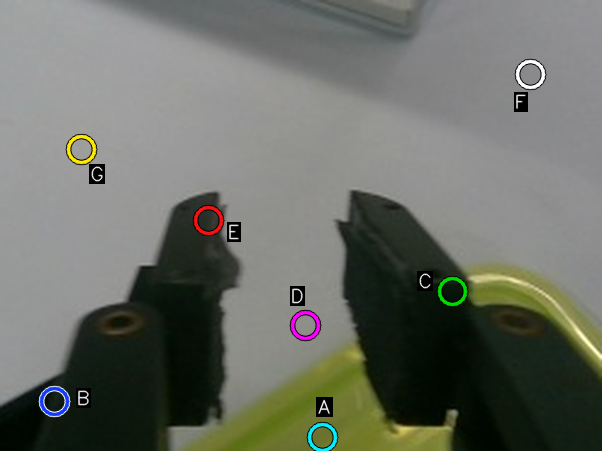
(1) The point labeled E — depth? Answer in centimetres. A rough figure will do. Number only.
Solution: 9
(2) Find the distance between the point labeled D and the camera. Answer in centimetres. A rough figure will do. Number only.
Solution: 21
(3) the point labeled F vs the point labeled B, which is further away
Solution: point labeled F
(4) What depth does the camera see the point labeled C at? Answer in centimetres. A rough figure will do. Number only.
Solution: 8
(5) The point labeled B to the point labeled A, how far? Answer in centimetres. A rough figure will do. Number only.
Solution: 15
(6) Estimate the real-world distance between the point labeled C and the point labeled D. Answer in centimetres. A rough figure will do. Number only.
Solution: 13
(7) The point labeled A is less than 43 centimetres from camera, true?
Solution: Yes
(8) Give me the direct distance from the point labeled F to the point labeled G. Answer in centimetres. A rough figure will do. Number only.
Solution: 21
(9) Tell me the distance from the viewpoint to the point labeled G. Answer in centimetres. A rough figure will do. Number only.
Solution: 24
